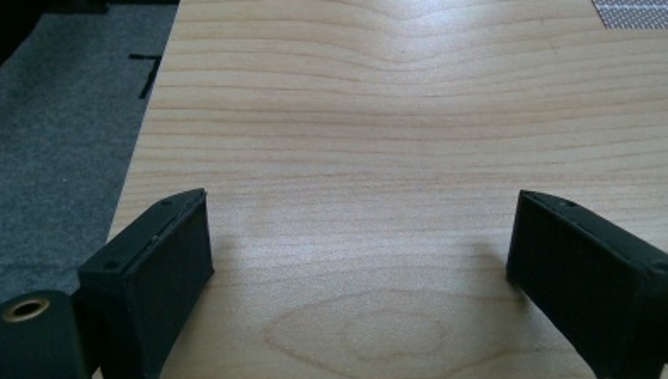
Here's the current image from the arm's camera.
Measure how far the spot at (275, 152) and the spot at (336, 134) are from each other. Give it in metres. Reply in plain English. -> The real-world distance between the spot at (275, 152) and the spot at (336, 134) is approximately 0.021m.
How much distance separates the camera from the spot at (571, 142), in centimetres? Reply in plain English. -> Relative to the camera, the spot at (571, 142) sits at a depth of 12.3cm.
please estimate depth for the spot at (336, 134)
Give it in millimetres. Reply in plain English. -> The distance between the lens and the spot at (336, 134) is 122mm.
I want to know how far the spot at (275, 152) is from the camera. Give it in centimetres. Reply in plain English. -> Relative to the camera, the spot at (275, 152) sits at a depth of 11.8cm.
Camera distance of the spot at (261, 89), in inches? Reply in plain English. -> The distance from the camera to the spot at (261, 89) is 5.1in.
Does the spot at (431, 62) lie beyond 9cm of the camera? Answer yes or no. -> yes
